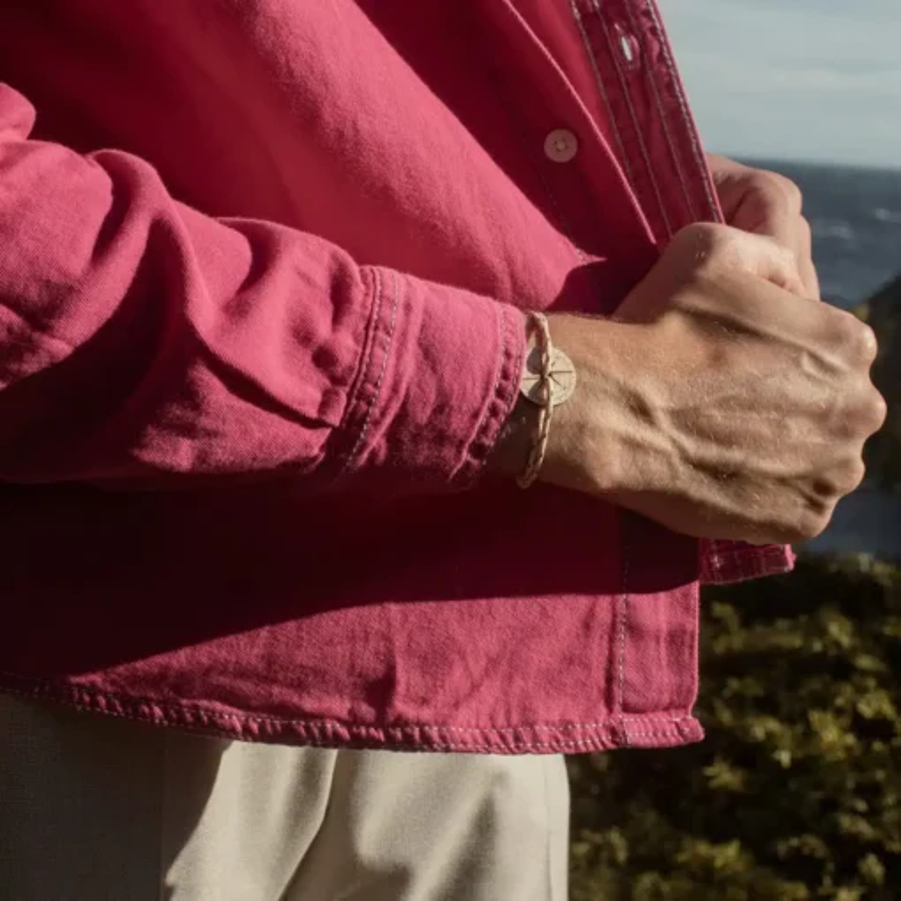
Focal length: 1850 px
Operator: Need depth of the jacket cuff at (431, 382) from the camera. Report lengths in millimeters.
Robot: 679 mm
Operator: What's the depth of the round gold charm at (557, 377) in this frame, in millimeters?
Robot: 710 mm
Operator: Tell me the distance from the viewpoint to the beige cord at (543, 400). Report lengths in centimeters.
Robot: 70.5 cm
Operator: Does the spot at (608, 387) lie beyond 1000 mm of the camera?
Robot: no
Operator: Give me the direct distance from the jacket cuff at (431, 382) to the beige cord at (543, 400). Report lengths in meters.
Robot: 0.050 m
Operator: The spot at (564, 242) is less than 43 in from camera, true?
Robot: yes
